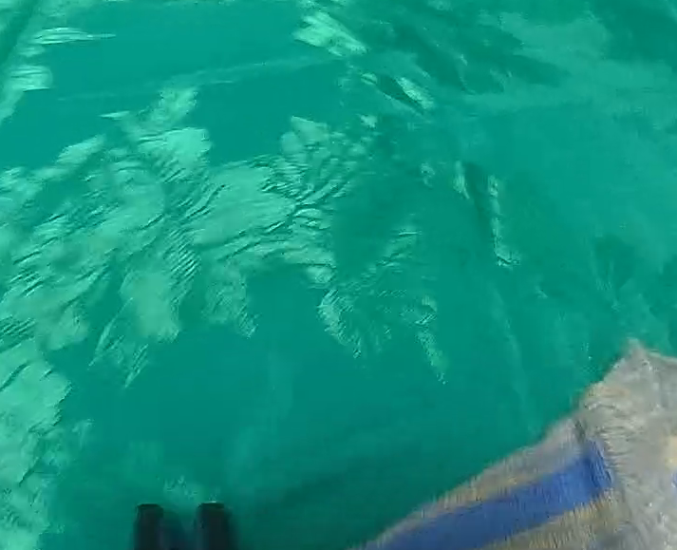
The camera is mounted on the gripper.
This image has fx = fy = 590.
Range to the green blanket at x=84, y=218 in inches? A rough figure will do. 5
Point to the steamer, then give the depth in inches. Not visible
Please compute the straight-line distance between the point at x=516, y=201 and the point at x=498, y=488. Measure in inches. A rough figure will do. 3
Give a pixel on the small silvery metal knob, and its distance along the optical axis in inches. Can't see any small silvery metal knob
